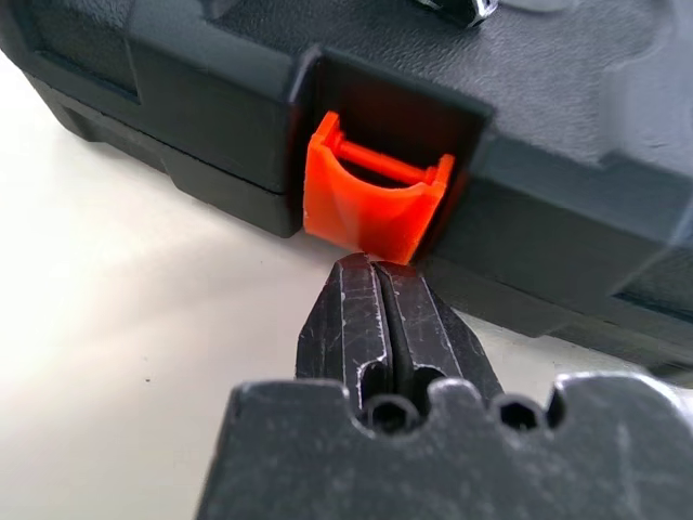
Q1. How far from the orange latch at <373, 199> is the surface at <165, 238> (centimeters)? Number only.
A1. 7.4

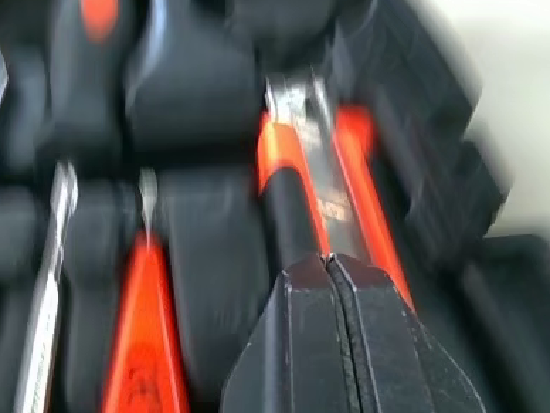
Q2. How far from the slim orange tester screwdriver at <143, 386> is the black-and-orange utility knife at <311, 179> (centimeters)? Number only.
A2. 5.7

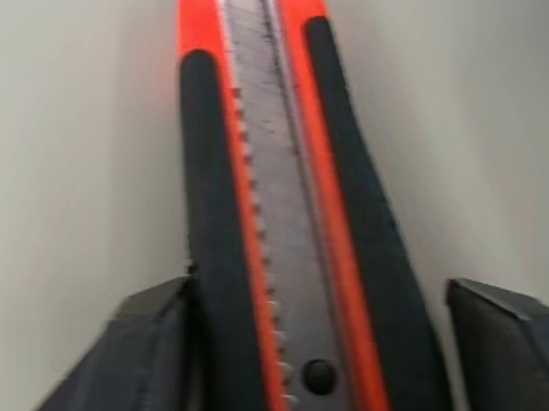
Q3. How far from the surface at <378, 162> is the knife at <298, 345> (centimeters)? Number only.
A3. 3.9

